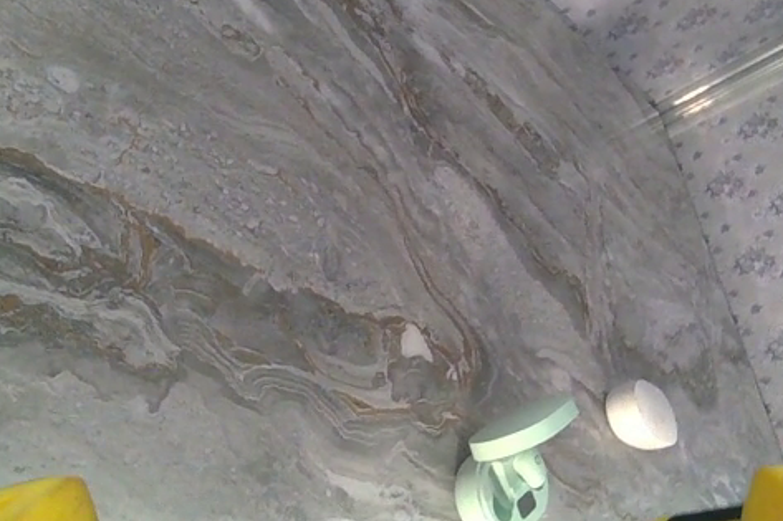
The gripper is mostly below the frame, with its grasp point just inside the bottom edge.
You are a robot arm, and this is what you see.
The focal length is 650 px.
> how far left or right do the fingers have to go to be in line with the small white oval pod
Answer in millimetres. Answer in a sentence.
I need to move sideways to line up with the small white oval pod, and the move is 145 millimeters right.
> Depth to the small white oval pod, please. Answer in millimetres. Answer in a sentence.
The camera is separated from the small white oval pod by 410 millimeters.
